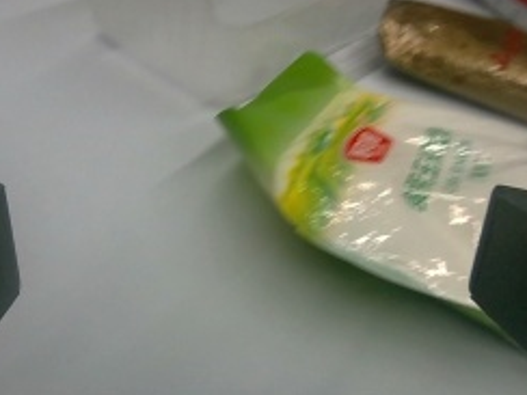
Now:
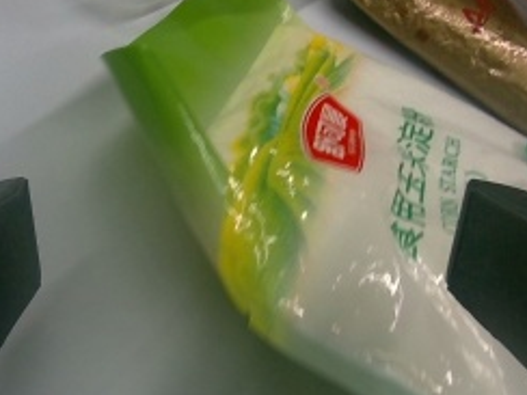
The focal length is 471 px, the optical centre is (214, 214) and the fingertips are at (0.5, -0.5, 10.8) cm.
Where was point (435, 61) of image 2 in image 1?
[474, 96]
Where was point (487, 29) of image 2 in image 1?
[514, 65]
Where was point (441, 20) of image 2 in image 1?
[469, 66]
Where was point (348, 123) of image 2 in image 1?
[381, 139]
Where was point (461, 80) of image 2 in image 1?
[501, 107]
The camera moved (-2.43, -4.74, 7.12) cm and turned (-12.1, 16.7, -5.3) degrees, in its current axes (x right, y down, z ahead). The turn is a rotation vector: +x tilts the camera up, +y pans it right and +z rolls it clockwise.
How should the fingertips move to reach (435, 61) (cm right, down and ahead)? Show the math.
In image 1: (474, 96)
Lens distortion: small
Corrected for the turn = (474, 96) rotated by (12.1, -16.7, 5.3) degrees = (340, 21)
Shift in x = 340 - 435 = -95 px
Pixels from centre = 340 - 214 = 126 px
Depth = (focal length * move right - pixels from centre * move ahead) / shift = (471 * (-2.43) - 126 * 7.12) / (-95) = (-1144.53 - 897.12) / (-95) = -2041.65 / (-95) = 21.5 cm
Right of the camera = (x - centre x) * depth / focal length = (435 - 214) * 21.5 / 471 = 10.1 cm
Down from the camera = (y - centre y) * depth / focal length = (61 - 214) * 21.5 / 471 = -7.0 cm
Offset = (right, down, depth) - fingertips = (10.1, -7.0, 21.5) - (0.5, -0.5, 10.8) = (9.6, -6.5, 10.7) cm
Between the fingers? no
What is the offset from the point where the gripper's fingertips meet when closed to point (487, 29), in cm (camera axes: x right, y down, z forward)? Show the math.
In image 1: (514, 65)
Lens distortion: small
Corrected for the turn = (514, 65) rotated by (12.1, -16.7, 5.3) degrees = (378, -3)
Shift in x = 378 - 487 = -109 px
Pixels from centre = 378 - 214 = 164 px
Depth = (focal length * move right - pixels from centre * move ahead) / shift = (471 * (-2.43) - 164 * 7.12) / (-109) = (-1144.53 - 1167.68) / (-109) = -2312.21 / (-109) = 21.2 cm
Right of the camera = (x - centre x) * depth / focal length = (487 - 214) * 21.2 / 471 = 12.3 cm
Down from the camera = (y - centre y) * depth / focal length = (29 - 214) * 21.2 / 471 = -8.3 cm
Offset = (right, down, depth) - fingertips = (12.3, -8.3, 21.2) - (0.5, -0.5, 10.8) = (11.8, -7.8, 10.4) cm
Between the fingers? no
